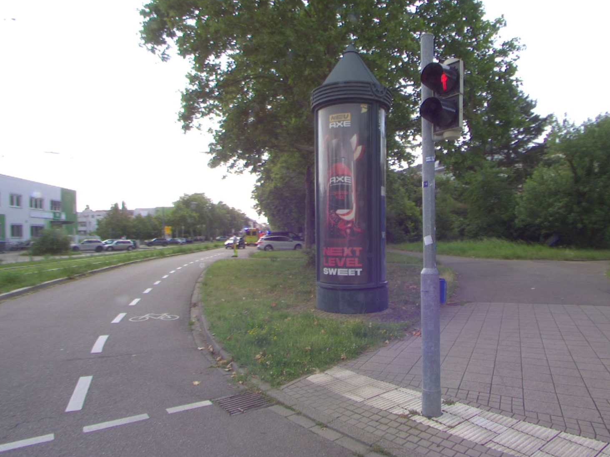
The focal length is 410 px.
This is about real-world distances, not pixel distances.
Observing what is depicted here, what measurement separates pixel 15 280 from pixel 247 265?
28.1ft

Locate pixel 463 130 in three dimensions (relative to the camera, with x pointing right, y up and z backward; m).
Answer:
(1.28, 0.76, -3.26)

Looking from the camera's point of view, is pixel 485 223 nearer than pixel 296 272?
No

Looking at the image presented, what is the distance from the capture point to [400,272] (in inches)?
604

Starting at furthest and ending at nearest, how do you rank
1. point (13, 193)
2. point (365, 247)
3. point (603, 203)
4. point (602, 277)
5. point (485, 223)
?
point (13, 193) > point (485, 223) > point (603, 203) > point (602, 277) > point (365, 247)

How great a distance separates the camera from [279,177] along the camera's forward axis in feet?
116

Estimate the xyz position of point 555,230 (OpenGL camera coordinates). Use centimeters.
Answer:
(1654, -14, -2619)

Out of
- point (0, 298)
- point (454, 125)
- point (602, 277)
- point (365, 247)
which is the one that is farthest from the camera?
point (602, 277)

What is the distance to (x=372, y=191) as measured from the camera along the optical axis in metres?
8.02

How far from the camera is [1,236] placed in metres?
52.5

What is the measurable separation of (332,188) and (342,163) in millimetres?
508

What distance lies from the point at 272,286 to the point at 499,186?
28.1 metres

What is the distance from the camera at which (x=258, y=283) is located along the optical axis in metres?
12.0

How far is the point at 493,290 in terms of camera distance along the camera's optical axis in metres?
11.4

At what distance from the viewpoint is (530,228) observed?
30.7 metres

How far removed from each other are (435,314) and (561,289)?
5.39 meters

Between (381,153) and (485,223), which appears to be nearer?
(381,153)

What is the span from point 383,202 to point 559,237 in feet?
97.1

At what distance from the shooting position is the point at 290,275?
14.0m

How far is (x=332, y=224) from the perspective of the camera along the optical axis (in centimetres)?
816

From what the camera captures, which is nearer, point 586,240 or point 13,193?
point 586,240

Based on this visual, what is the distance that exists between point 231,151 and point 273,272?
6292 mm

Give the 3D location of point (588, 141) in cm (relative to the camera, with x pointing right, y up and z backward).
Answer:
(1645, 484, -2296)
